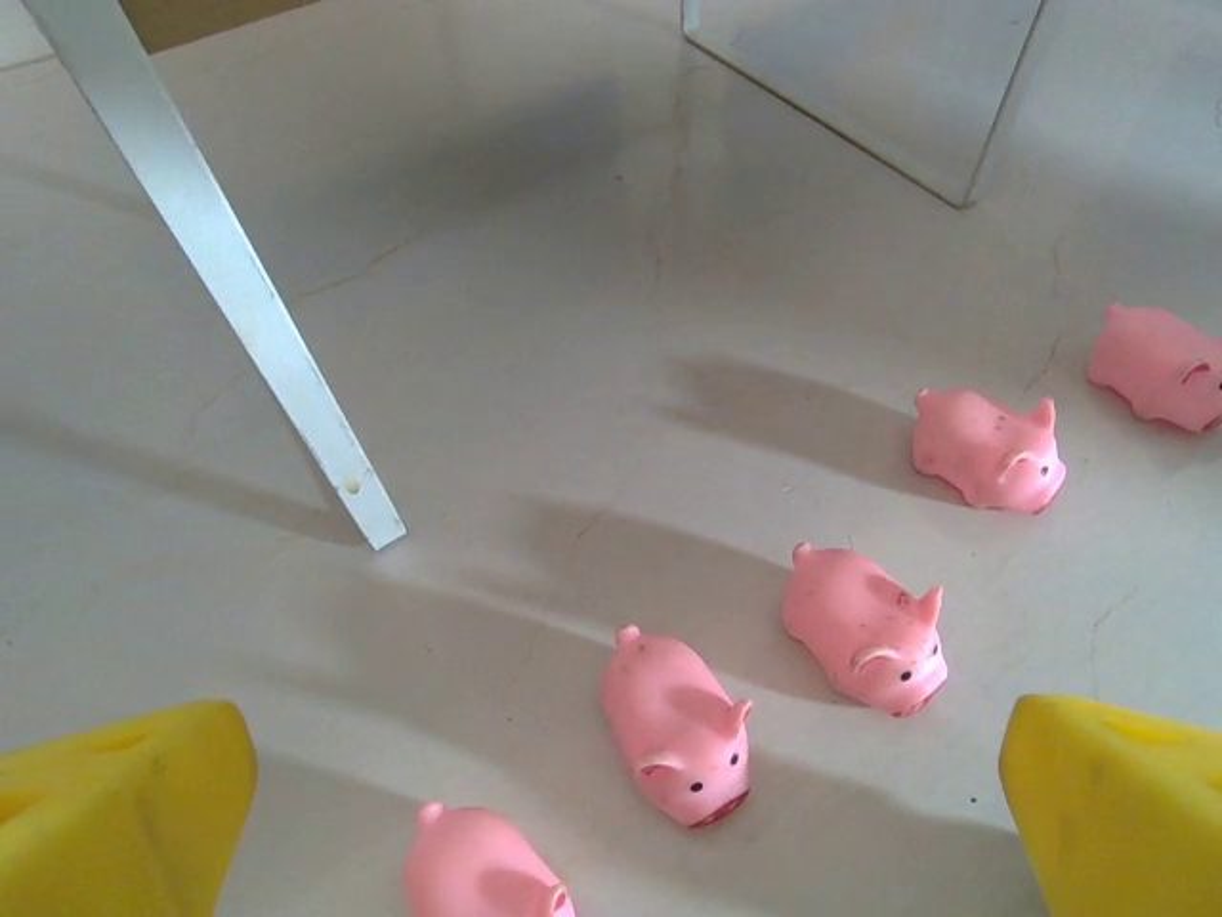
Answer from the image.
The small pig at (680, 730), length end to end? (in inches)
1.8
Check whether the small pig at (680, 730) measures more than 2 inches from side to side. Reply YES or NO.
NO
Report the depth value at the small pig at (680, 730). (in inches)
7.0
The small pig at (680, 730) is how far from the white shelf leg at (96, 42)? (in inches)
6.8
